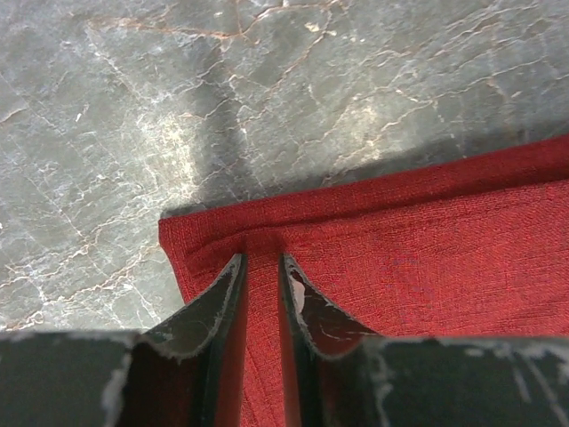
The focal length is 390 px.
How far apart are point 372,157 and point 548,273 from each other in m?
0.092

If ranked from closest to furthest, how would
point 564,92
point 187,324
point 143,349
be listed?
point 143,349 → point 187,324 → point 564,92

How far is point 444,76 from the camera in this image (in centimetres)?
13.8

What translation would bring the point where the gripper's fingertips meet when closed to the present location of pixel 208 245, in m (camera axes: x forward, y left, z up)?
(-0.001, 0.021, 0.007)

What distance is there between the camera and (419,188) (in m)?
0.146

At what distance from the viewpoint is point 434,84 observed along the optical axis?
0.457 feet

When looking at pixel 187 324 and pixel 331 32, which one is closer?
pixel 187 324

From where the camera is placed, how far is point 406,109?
0.142m

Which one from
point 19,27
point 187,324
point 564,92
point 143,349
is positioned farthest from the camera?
point 564,92

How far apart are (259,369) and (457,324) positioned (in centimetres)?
9.2

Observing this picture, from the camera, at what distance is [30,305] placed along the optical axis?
162 mm

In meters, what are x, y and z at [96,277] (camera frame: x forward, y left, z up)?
(0.159, 0.080, -0.027)

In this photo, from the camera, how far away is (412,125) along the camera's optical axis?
0.145 m

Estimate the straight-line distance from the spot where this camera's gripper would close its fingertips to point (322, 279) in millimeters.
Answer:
28

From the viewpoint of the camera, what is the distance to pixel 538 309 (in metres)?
0.173

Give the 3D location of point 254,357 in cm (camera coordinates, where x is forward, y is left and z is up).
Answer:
(17.4, 1.4, -6.6)

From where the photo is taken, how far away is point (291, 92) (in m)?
0.136

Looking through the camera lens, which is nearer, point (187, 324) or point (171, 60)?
point (187, 324)

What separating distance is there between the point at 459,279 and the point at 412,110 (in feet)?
0.241

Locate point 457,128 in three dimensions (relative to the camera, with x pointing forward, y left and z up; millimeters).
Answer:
(147, -65, 32)

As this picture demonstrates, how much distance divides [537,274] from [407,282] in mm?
55

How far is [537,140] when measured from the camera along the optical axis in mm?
152

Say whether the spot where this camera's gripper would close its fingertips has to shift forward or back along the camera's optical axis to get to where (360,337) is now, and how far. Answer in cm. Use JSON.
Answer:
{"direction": "back", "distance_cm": 7.7}

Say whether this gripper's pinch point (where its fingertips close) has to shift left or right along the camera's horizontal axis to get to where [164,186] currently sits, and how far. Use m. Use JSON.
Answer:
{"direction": "left", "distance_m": 0.037}

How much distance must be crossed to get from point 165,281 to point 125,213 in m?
0.035

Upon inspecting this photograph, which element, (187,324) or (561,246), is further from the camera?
(561,246)

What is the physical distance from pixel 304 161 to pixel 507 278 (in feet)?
0.326
